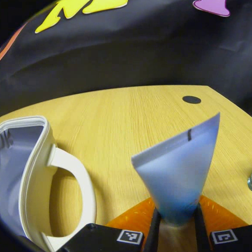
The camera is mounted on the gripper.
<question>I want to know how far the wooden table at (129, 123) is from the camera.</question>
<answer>Looks like 10.4 in.</answer>
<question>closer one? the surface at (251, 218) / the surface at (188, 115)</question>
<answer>The surface at (251, 218) is closest.</answer>
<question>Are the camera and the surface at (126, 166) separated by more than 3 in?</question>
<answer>yes</answer>
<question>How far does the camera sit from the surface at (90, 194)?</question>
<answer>Its depth is about 4.6 in.</answer>
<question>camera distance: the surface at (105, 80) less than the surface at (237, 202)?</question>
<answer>no</answer>
